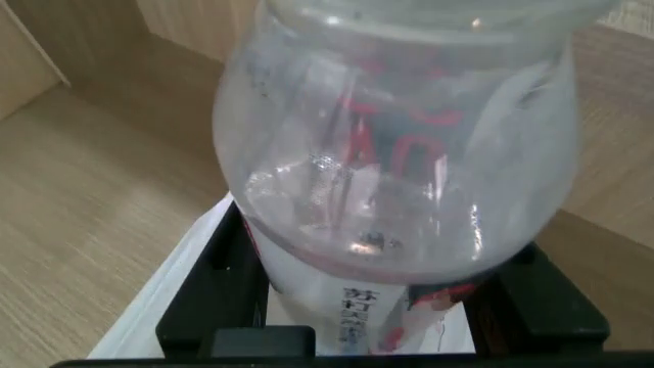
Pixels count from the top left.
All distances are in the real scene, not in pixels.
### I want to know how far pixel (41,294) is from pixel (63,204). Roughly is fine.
9 cm

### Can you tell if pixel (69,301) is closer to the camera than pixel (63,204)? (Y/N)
Y

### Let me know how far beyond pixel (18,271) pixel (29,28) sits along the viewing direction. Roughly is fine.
10 cm

